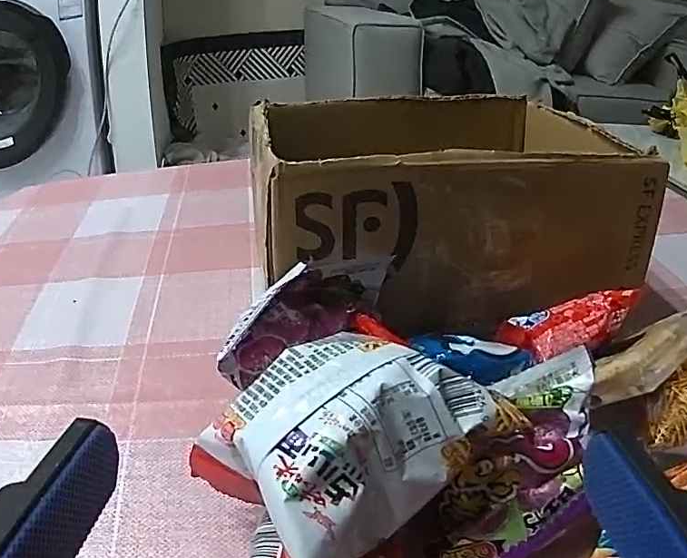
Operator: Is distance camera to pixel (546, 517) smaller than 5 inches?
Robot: nope
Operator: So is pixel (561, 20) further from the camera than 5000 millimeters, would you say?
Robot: nope
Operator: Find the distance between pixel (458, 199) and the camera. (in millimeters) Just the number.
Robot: 300
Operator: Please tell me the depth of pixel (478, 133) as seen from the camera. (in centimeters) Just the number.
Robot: 47.0
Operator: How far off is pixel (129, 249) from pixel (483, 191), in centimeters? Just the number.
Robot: 37.1
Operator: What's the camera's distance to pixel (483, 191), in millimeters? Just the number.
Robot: 299
